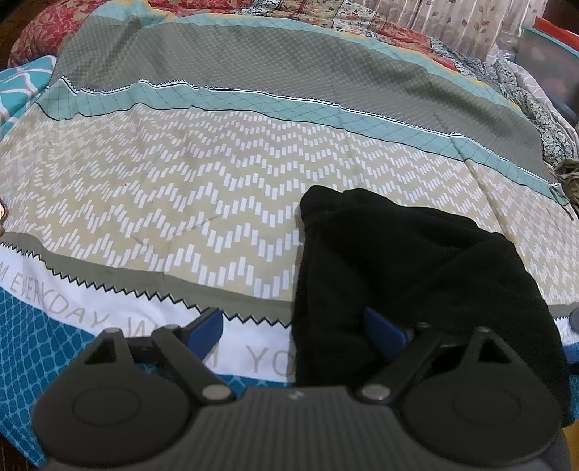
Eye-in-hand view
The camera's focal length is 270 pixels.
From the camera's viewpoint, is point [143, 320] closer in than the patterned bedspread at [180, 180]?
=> yes
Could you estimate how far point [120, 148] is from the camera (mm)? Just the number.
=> 251
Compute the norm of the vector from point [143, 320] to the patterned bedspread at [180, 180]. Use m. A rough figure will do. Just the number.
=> 0.13
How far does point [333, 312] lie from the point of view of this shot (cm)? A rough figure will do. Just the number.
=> 15
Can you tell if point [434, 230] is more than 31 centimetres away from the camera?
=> no
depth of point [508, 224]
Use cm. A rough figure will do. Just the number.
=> 27
